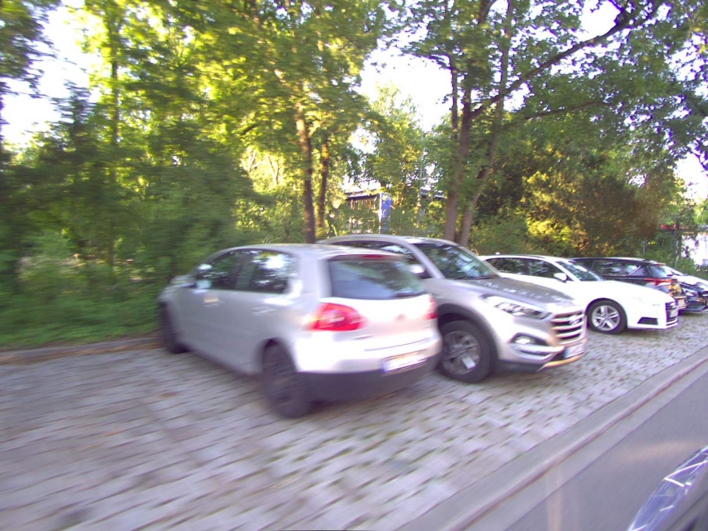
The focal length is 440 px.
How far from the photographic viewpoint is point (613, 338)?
8.51 meters

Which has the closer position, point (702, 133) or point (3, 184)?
point (3, 184)

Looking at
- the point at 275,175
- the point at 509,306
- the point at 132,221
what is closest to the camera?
the point at 509,306

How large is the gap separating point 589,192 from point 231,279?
1847 centimetres

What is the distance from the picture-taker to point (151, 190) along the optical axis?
885 centimetres

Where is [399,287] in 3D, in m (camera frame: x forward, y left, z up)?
(4.02, -0.40, -0.19)

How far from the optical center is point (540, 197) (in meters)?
19.7

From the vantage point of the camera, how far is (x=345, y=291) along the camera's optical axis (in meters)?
3.64

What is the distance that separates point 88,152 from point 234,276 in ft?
16.8

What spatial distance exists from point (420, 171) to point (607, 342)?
80.2 ft

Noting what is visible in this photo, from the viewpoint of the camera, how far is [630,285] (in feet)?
29.6

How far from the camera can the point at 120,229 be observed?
8450 mm

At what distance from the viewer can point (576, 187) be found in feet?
70.3

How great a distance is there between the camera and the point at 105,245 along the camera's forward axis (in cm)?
901

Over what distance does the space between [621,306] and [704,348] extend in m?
1.44

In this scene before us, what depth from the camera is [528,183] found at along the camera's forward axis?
21647 mm

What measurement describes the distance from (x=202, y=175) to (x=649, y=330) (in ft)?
31.2

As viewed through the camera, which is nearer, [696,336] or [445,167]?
[696,336]

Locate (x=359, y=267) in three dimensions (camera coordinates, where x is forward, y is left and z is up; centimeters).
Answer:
(393, -4, -2)

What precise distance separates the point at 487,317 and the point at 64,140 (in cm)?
742

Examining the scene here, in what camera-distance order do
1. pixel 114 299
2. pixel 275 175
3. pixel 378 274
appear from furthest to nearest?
pixel 275 175, pixel 114 299, pixel 378 274

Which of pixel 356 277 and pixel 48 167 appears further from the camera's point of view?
pixel 48 167

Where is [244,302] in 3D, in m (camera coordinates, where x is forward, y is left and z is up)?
(4.24, 1.08, -0.35)
